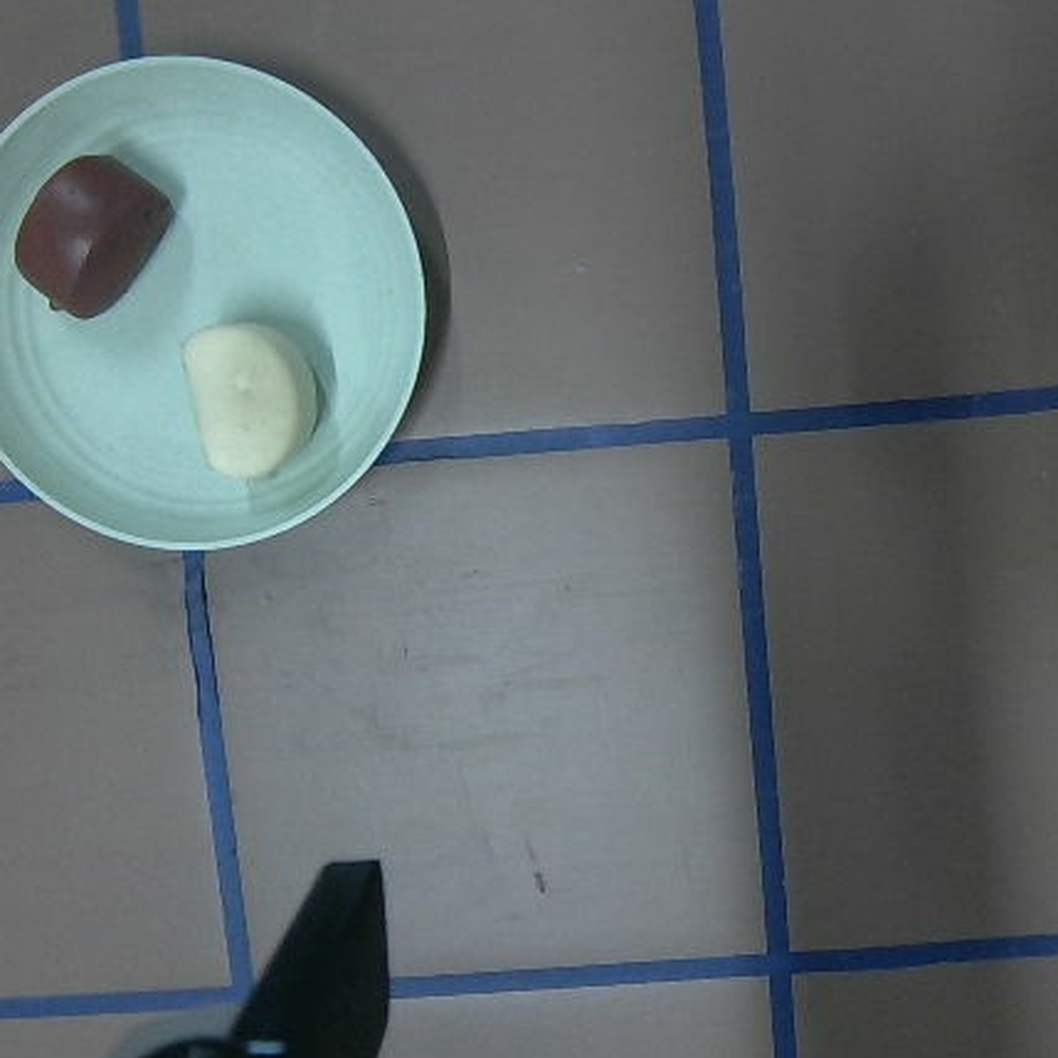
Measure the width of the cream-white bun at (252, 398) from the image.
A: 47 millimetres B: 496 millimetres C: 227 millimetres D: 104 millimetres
A
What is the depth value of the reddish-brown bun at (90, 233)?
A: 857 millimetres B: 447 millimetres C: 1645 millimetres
B
